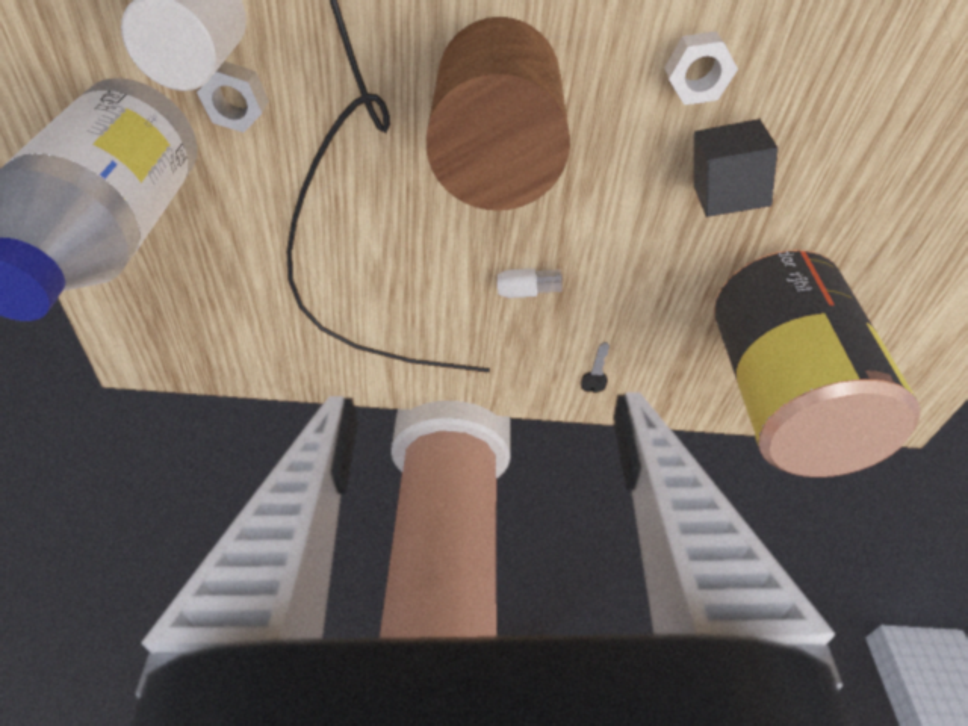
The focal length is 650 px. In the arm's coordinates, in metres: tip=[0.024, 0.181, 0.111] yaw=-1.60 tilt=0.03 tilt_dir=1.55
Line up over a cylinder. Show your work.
Cylinder: pixel (498, 115)
Going straight down, the gripper lands at: (494, 83)
Gap right in the picture ~ 0.001 m
Gap up in the picture ~ -0.013 m
Picture right, in the arm's axes = (cos(yaw), sin(yaw)) = (cos(-1.60), sin(-1.60)) = (-0.029, -1.000)
Picture up, in the arm's axes = (-sin(yaw), cos(yaw)) = (1.000, -0.029)
Move = gap right * picture right + gap up * picture up = 0.001 * (-0.029, -1.000) + (-0.013) * (1.000, -0.029) = (-0.013, -0.001) m
Target = tip + move = (0.024, 0.181) + (-0.013, -0.001) = (0.011, 0.180) m
Distance to move = sqrt((-0.013)**2 + (-0.001)**2) = 0.013 m
Lined up before the move (within 0.02 m)? 0.013 < 0.02, so yes
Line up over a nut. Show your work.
Nut: pixel (713, 79)
Going straight down, the gripper lands at: (494, 83)
Gap right in the picture ~ 0.100 m
Gap up in the picture ~ -0.021 m
Picture right, in the arm's axes = (cos(yaw), sin(yaw)) = (cos(-1.60), sin(-1.60)) = (-0.029, -1.000)
Picture up, in the arm's axes = (-sin(yaw), cos(yaw)) = (1.000, -0.029)
Move = gap right * picture right + gap up * picture up = 0.100 * (-0.029, -1.000) + (-0.021) * (1.000, -0.029) = (-0.024, -0.099) m
Target = tip + move = (0.024, 0.181) + (-0.024, -0.099) = (0.000, 0.082) m
Distance to move = sqrt((-0.024)**2 + (-0.099)**2) = 0.102 m
Lined up before the move (within 0.02 m)? 0.102 >= 0.02, so no
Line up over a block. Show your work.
Block: pixel (734, 167)
Going straight down, the gripper lands at: (494, 83)
Gap right in the picture ~ 0.112 m
Gap up in the picture ~ -0.052 m
Picture right, in the arm's axes = (cos(yaw), sin(yaw)) = (cos(-1.60), sin(-1.60)) = (-0.029, -1.000)
Picture up, in the arm's axes = (-sin(yaw), cos(yaw)) = (1.000, -0.029)
Move = gap right * picture right + gap up * picture up = 0.112 * (-0.029, -1.000) + (-0.052) * (1.000, -0.029) = (-0.055, -0.110) m
Target = tip + move = (0.024, 0.181) + (-0.055, -0.110) = (-0.031, 0.071) m
Distance to move = sqrt((-0.055)**2 + (-0.110)**2) = 0.123 m
Lined up before the move (within 0.02 m)? 0.123 >= 0.02, so no
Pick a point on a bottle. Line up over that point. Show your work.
Bottle: pixel (88, 192)
Going straight down, the gripper lands at: (494, 83)
Gap right in the picture ~ -0.161 m
Gap up in the picture ~ -0.034 m
Picture right, in the arm's axes = (cos(yaw), sin(yaw)) = (cos(-1.60), sin(-1.60)) = (-0.029, -1.000)
Picture up, in the arm's axes = (-sin(yaw), cos(yaw)) = (1.000, -0.029)
Move = gap right * picture right + gap up * picture up = -0.161 * (-0.029, -1.000) + (-0.034) * (1.000, -0.029) = (-0.029, 0.162) m
Target = tip + move = (0.024, 0.181) + (-0.029, 0.162) = (-0.005, 0.343) m
Distance to move = sqrt((-0.029)**2 + 0.162**2) = 0.165 m
Lined up before the move (within 0.02 m)? 0.165 >= 0.02, so no
